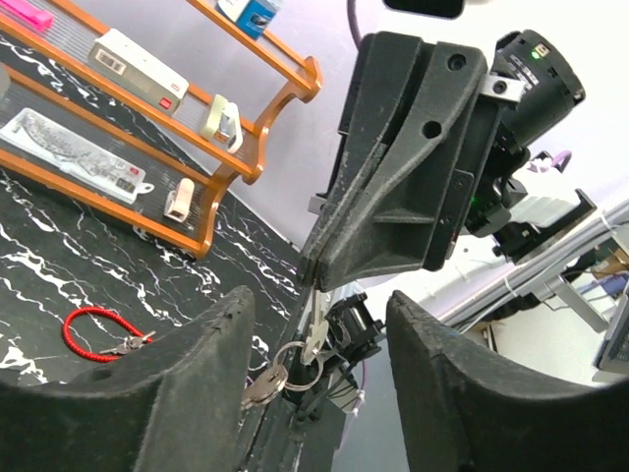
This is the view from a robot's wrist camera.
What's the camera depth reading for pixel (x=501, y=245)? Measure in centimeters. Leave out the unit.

53.3

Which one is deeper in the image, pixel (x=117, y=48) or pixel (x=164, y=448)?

pixel (x=117, y=48)

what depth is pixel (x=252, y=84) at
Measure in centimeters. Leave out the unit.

77.9

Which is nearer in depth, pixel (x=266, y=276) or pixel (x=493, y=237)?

pixel (x=493, y=237)

